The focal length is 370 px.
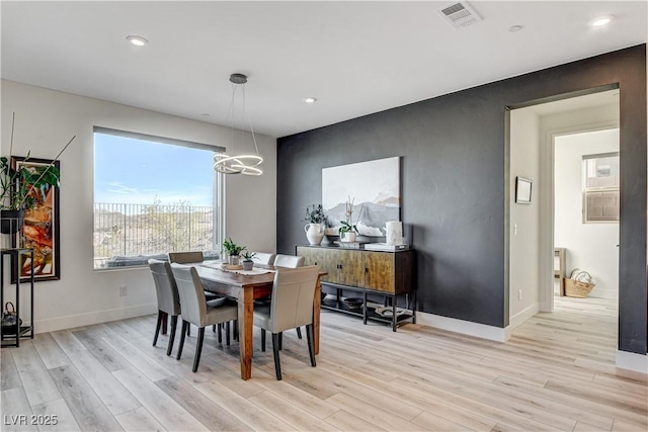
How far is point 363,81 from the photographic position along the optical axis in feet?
12.8

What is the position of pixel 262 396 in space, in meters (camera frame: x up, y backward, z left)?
(-1.29, -2.65, 0.44)

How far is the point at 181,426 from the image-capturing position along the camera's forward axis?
88.4 inches

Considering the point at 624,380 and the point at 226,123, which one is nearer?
the point at 624,380

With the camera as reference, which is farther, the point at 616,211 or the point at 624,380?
the point at 616,211

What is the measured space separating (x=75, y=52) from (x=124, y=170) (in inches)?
72.9

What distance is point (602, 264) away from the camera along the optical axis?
19.6 ft

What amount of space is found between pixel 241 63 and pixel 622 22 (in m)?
3.04

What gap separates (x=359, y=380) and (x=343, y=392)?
0.76 ft

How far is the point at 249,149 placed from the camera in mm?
6133

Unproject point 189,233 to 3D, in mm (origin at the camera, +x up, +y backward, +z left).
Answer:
(-251, -5414, 1960)

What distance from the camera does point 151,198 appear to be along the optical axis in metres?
5.05

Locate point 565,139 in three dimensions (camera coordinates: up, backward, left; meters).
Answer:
(1.30, -6.28, -4.09)

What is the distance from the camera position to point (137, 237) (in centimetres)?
491

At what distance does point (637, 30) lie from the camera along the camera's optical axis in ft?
9.30

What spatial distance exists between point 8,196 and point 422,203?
4.48 meters

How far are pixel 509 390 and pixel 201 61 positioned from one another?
3743 millimetres

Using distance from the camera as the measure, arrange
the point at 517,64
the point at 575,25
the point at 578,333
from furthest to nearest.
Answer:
the point at 578,333
the point at 517,64
the point at 575,25

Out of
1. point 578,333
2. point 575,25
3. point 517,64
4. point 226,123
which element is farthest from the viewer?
point 226,123

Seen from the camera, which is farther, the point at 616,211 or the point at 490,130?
the point at 616,211

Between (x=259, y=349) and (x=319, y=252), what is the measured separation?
5.76ft

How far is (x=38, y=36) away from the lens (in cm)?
295

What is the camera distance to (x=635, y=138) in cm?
308
